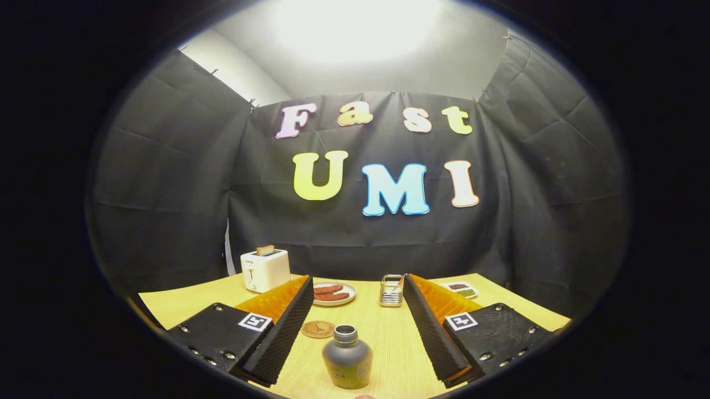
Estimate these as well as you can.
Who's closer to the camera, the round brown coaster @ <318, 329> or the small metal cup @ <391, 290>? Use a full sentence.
Measured from the camera, the closer of the round brown coaster @ <318, 329> and the small metal cup @ <391, 290> is the round brown coaster.

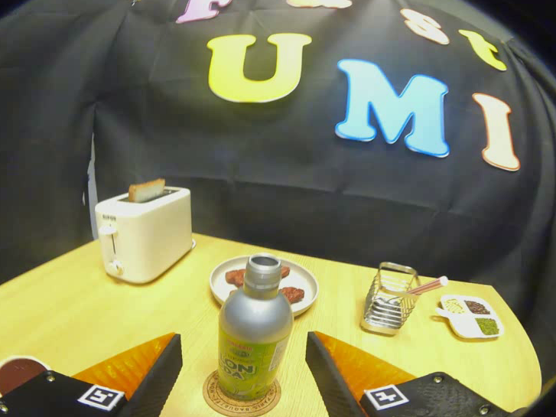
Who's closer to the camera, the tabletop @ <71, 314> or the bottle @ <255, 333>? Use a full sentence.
Measured from the camera, the closer of the tabletop @ <71, 314> and the bottle @ <255, 333> is the bottle.

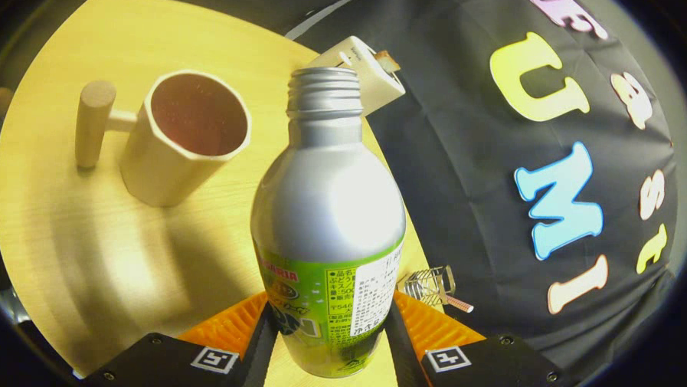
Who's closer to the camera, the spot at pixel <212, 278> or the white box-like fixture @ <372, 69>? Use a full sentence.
Measured from the camera, the closer of the spot at pixel <212, 278> and the white box-like fixture @ <372, 69> is the spot at pixel <212, 278>.

